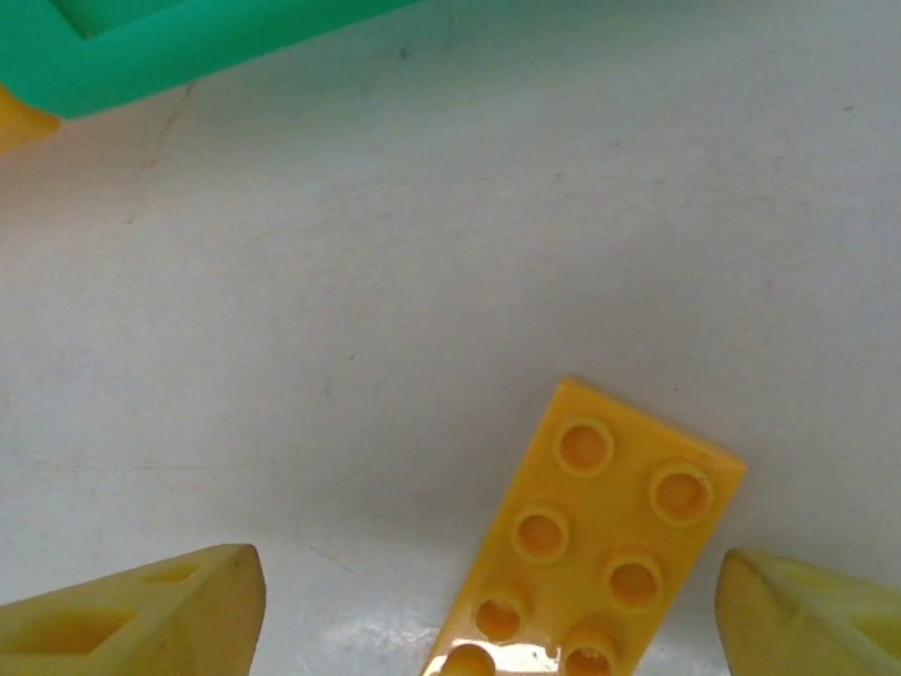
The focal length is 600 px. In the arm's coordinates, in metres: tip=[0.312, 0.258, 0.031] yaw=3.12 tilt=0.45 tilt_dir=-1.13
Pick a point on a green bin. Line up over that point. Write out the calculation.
Green bin: pixel (198, 46)
Going straight down, the gripper lands at: (501, 558)
Offset right in the picture ~ -0.038 m
Offset up in the picture ~ 0.077 m
Picture right, in the arm's axes = (cos(yaw), sin(yaw)) = (cos(3.12), sin(3.12)) = (-1.000, 0.022)
Picture up, in the arm's axes = (-sin(yaw), cos(yaw)) = (-0.022, -1.000)
Move = offset right * picture right + offset up * picture up = -0.038 * (-1.000, 0.022) + 0.077 * (-0.022, -1.000) = (0.036, -0.078) m
New position = tip + move = (0.312, 0.258) + (0.036, -0.078) = (0.348, 0.180) m
Length of the move = sqrt(0.036**2 + (-0.078)**2) = 0.086 m
Lined up before the move (within 0.02 m)? 0.086 >= 0.02, so no
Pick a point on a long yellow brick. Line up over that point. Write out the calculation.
Long yellow brick: pixel (585, 562)
Going straight down, the gripper lands at: (501, 558)
Offset right in the picture ~ 0.014 m
Offset up in the picture ~ 0.001 m
Picture right, in the arm's axes = (cos(yaw), sin(yaw)) = (cos(3.12), sin(3.12)) = (-1.000, 0.022)
Picture up, in the arm's axes = (-sin(yaw), cos(yaw)) = (-0.022, -1.000)
Move = offset right * picture right + offset up * picture up = 0.014 * (-1.000, 0.022) + 0.001 * (-0.022, -1.000) = (-0.014, -0.001) m
New position = tip + move = (0.312, 0.258) + (-0.014, -0.001) = (0.298, 0.257) m
Length of the move = sqrt((-0.014)**2 + (-0.001)**2) = 0.014 m
Lined up before the move (within 0.02 m)? 0.014 < 0.02, so yes
